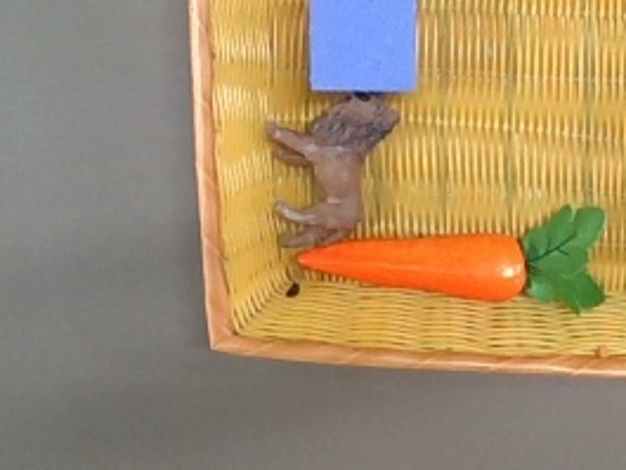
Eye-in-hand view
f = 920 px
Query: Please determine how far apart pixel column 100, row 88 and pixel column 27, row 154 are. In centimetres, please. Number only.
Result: 6.6
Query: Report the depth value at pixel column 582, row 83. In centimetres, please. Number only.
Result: 55.8
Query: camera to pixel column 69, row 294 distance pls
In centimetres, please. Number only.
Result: 63.6
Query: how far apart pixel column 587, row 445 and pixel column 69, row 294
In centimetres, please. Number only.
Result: 36.1
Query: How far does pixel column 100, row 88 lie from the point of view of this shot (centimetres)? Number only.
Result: 61.0
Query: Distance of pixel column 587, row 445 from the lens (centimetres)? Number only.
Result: 59.8
